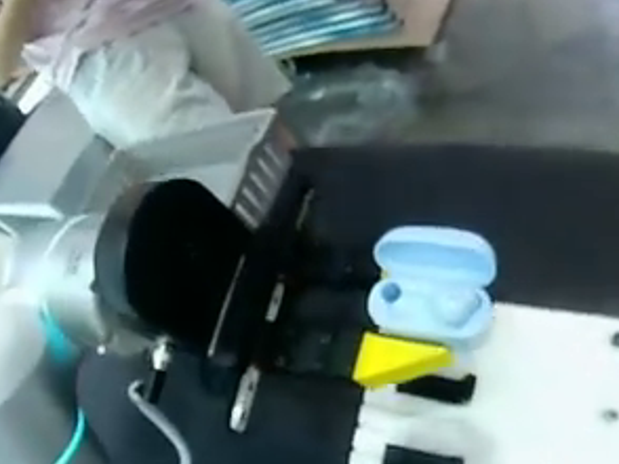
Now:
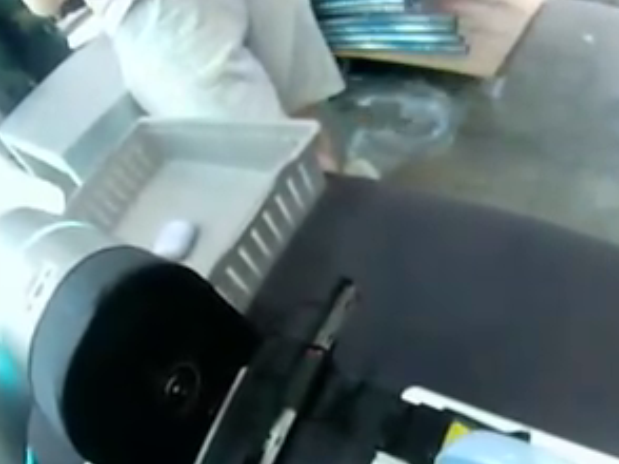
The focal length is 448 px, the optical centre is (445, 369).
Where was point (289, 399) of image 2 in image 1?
[282, 264]
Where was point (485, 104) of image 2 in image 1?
[432, 70]
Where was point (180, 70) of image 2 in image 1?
[138, 108]
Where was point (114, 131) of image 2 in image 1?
[93, 170]
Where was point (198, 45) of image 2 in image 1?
[150, 82]
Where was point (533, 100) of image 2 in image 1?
[476, 56]
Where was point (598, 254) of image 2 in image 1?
[530, 156]
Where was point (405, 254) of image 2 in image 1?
[367, 195]
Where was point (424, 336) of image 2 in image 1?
hidden
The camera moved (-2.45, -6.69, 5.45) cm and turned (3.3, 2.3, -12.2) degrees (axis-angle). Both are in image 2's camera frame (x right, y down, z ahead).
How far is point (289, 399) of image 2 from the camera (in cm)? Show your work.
Match in image 1: (282, 264)
Lens distortion: too large to triangulate
Depth by eye: about 14.8 cm
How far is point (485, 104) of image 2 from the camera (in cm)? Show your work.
Match in image 1: (432, 70)
Lens distortion: too large to triangulate
Depth by eye: about 145.6 cm
